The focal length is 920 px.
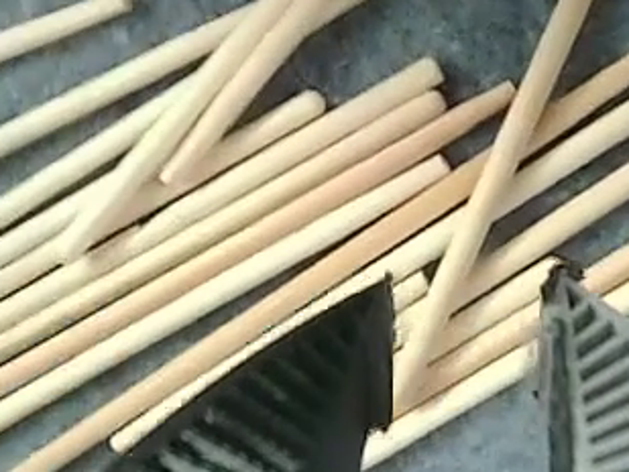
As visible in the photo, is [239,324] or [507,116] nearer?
[507,116]

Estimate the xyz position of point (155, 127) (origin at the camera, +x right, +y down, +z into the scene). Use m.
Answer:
(-0.031, -0.021, 0.184)

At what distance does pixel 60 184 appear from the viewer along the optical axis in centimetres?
19.6

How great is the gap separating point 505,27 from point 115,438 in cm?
11.7

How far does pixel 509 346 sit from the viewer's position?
0.574 feet

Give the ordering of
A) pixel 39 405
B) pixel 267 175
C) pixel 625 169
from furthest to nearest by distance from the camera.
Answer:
pixel 39 405 > pixel 267 175 > pixel 625 169

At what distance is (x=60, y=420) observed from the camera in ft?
0.69

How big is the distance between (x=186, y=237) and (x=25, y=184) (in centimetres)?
3.6

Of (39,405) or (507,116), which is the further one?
(39,405)

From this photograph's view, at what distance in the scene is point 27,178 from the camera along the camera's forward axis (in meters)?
0.20

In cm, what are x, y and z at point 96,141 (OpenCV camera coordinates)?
(-4.4, -1.9, 19.2)

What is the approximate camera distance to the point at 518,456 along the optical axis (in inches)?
7.16

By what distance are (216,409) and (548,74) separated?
3.58 inches

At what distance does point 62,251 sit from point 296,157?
0.170 ft

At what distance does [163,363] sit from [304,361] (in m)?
0.09

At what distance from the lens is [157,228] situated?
19.0cm

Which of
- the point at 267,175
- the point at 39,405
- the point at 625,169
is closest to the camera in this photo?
the point at 625,169

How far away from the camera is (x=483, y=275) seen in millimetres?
174

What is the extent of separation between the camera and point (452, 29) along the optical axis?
0.17 m

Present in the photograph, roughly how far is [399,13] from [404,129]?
0.02 meters

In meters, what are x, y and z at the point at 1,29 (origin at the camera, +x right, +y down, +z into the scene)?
(-0.065, -0.043, 0.198)

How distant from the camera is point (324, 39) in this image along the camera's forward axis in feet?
0.59

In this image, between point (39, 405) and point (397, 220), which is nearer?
point (397, 220)
